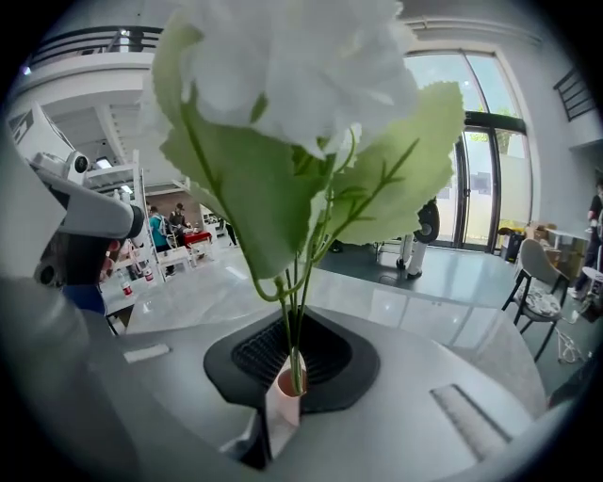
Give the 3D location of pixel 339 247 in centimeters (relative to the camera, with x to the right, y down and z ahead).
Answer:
(75.9, 18.7, 273.5)

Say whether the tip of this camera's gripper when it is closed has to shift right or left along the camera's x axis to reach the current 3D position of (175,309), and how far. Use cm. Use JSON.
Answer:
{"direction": "left", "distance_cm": 40.8}

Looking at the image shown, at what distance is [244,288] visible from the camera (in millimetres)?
477

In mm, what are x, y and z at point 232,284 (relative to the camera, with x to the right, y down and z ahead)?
(-262, 180, 498)

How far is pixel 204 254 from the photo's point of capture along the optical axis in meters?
4.047

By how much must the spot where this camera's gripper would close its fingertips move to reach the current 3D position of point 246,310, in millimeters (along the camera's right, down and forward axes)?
(-150, 156, 263)

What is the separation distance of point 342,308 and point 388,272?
69.82 inches

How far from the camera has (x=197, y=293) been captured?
44.2 centimetres

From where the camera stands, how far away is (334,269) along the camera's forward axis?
2039mm

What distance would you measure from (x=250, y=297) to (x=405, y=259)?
6.741 ft

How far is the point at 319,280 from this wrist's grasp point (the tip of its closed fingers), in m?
0.400

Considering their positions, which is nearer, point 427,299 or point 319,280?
point 427,299

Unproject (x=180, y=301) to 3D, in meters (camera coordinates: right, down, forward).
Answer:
(-0.424, 0.226, 0.388)

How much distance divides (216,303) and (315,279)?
0.345 metres

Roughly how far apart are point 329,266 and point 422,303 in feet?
6.093

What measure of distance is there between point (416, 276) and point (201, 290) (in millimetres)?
2146

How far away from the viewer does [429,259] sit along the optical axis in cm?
180.6

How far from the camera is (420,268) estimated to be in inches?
58.34

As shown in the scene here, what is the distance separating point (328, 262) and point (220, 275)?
6.253 ft

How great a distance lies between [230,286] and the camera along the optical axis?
48.9 centimetres

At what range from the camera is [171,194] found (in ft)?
13.449

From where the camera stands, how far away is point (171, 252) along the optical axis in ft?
6.192

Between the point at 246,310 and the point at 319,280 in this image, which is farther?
the point at 319,280
